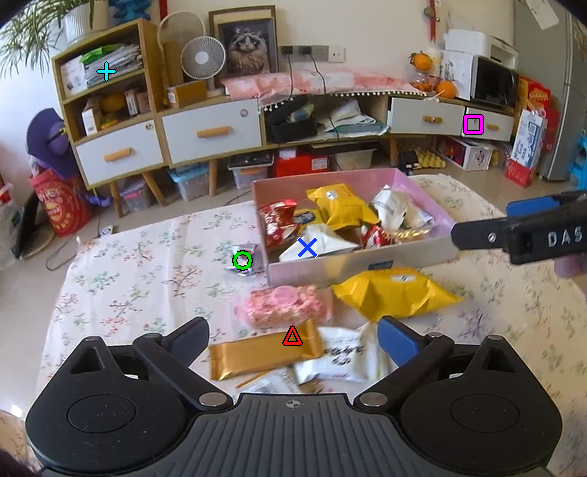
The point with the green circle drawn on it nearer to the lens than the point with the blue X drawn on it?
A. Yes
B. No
B.
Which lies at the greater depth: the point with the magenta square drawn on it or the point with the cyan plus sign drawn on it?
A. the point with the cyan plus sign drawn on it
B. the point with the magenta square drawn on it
B.
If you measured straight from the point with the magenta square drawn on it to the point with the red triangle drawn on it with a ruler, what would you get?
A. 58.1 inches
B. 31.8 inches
A.
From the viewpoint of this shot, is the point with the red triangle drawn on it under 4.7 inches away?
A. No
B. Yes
A.
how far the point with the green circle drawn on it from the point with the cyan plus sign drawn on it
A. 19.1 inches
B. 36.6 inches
B.
